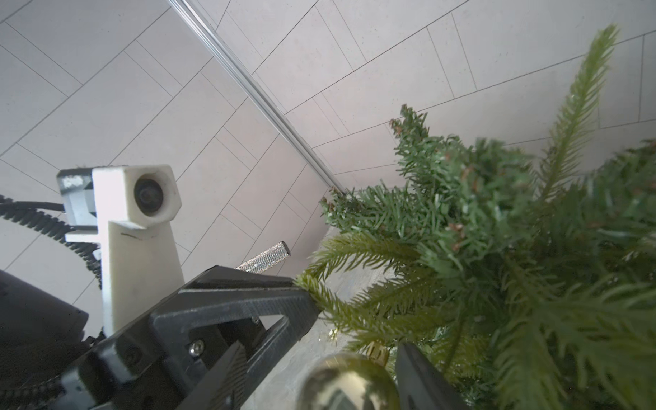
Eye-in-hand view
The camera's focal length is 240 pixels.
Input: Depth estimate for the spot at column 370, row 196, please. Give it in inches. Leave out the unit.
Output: 6.0
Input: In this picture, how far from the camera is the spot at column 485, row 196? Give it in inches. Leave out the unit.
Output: 3.2
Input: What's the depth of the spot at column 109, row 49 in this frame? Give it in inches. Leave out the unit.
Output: 20.5
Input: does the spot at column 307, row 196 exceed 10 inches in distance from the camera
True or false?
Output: True.
